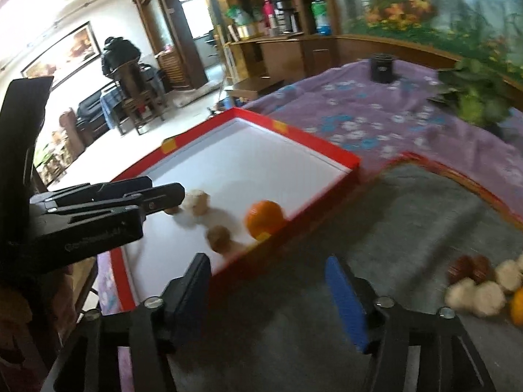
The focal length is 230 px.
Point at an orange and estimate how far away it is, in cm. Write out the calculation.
Position in the image: (264, 217)
Edge pixels: (245, 224), (282, 212)
Span in the image = √((282 - 245)² + (224 - 212)²) = 39 px
Physical span ≈ 3.2 cm
Depth = focal length · physical span / span in the image = 230 · 3.2 / 39 = 18.9 cm
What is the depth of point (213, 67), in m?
3.76
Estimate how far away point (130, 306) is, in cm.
15.6
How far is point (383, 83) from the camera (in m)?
0.41
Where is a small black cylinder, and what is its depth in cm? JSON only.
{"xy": [382, 63], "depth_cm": 37.9}
